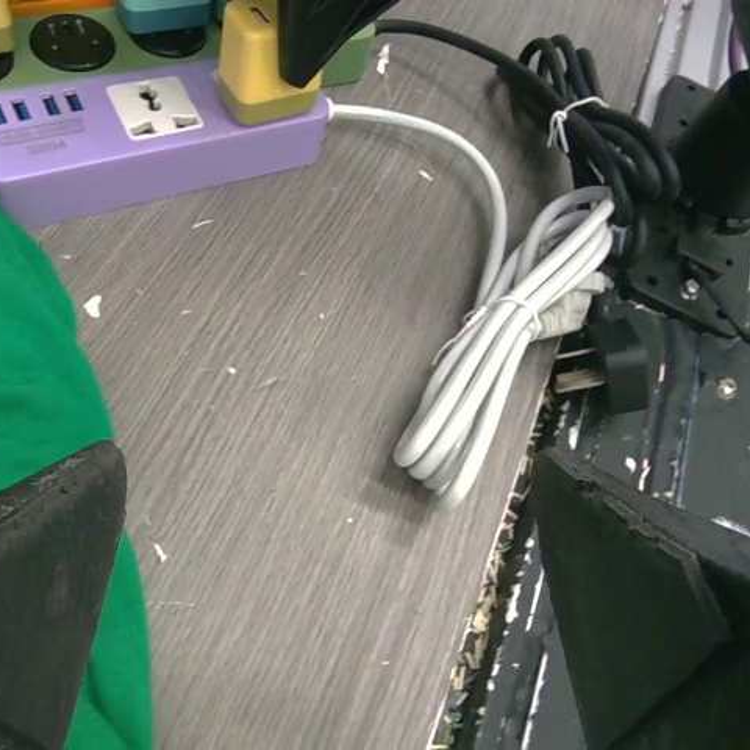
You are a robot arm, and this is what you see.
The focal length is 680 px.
If the image were rotated 180 degrees, which side would the purple power strip at <97, 144> be on, right or left?
right
Would shifting the purple power strip at <97, 144> to the left, in the camera's view, reduce its clearance from the plug at <258, 97>?
no
